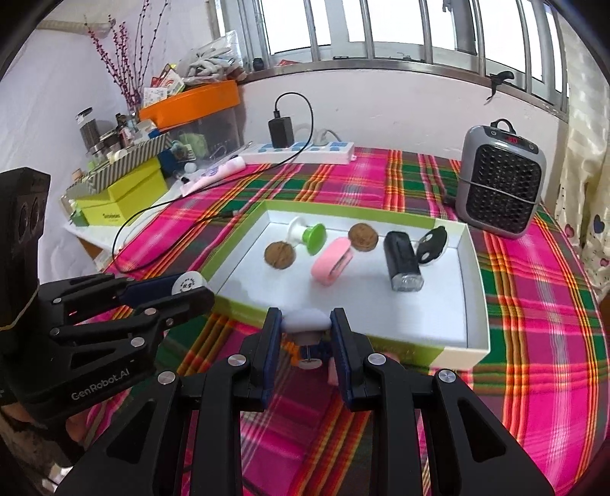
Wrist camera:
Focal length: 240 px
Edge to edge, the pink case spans 2.7 cm.
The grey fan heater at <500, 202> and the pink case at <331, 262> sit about 22.0 cm from each other.
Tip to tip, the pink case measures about 4.9 cm.
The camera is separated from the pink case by 20.7 cm.
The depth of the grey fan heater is 19.9 cm.
